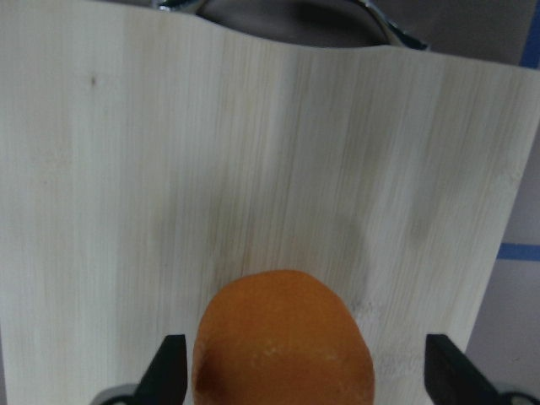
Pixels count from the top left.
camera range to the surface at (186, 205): 0.17m
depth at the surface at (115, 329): 0.19m
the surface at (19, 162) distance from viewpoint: 0.16m
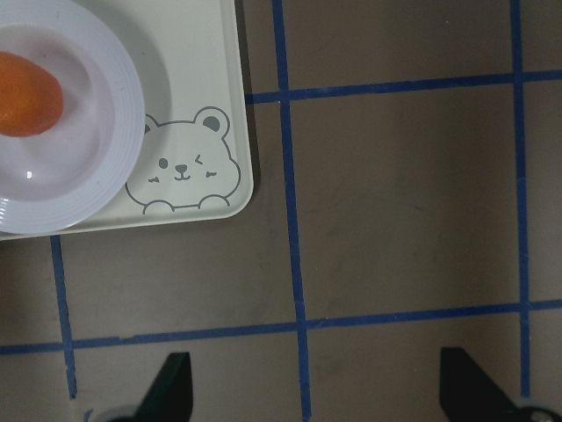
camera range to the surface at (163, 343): 0.43m
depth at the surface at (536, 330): 0.44m
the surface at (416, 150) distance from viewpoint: 0.41m
